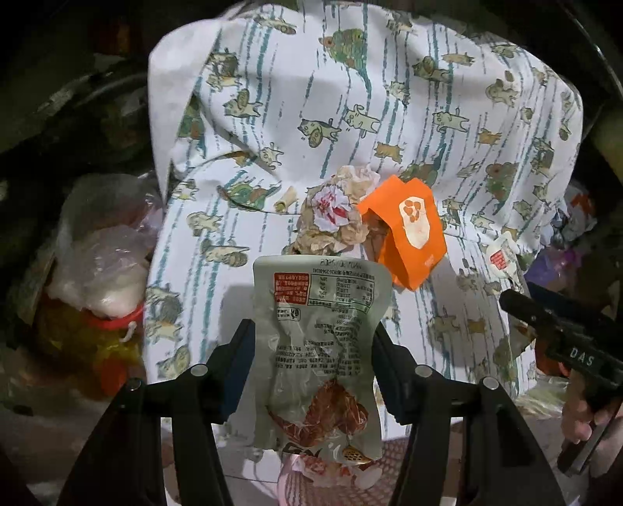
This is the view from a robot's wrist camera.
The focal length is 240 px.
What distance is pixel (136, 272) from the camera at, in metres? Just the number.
0.283
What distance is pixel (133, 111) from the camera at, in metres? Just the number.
0.202
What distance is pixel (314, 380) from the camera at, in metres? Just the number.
0.104
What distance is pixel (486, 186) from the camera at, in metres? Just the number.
0.282
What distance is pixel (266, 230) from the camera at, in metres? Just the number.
0.279
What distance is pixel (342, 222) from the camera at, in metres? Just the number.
0.212
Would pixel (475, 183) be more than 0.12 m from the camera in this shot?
yes
